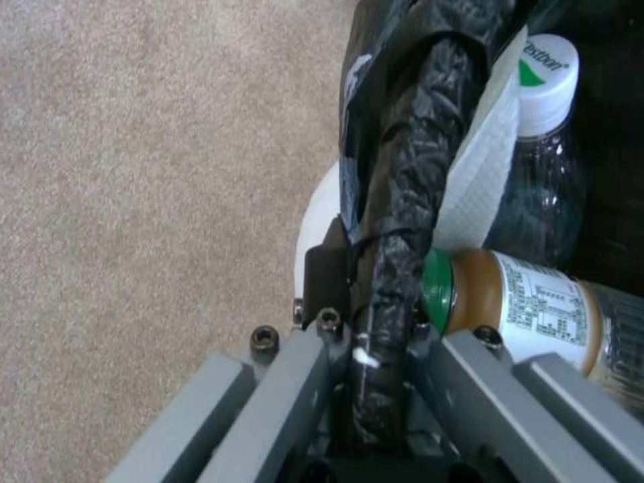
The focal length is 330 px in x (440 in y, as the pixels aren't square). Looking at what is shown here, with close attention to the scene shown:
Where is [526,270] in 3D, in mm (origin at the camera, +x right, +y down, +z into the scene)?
(100, 11, 159)

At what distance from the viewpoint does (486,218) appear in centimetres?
14.7

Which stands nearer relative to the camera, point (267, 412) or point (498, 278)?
point (267, 412)

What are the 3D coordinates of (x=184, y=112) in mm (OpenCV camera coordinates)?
(-188, -132, 450)

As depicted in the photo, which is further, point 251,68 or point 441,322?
point 251,68

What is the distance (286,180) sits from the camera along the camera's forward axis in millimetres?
500

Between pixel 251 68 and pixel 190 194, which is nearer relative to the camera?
pixel 190 194

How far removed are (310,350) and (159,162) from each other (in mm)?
403

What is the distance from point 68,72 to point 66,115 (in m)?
0.04

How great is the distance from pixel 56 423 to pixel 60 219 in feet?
0.53

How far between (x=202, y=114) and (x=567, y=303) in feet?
1.47

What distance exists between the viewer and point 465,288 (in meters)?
0.16

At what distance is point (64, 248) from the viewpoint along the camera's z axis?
13.99 inches

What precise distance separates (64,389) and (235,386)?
35.6 cm

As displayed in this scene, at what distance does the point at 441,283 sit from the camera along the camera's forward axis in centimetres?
15.6

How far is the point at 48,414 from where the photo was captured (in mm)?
321

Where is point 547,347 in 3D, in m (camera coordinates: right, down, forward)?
(0.104, 0.037, 0.149)

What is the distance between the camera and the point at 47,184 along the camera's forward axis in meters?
0.36

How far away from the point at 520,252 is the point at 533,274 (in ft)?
0.05

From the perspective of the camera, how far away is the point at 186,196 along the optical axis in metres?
0.43

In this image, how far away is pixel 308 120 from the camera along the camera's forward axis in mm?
544

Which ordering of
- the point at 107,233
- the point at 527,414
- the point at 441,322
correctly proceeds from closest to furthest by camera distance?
the point at 527,414, the point at 441,322, the point at 107,233

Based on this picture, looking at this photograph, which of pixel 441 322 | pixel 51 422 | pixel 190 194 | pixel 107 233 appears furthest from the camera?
pixel 190 194
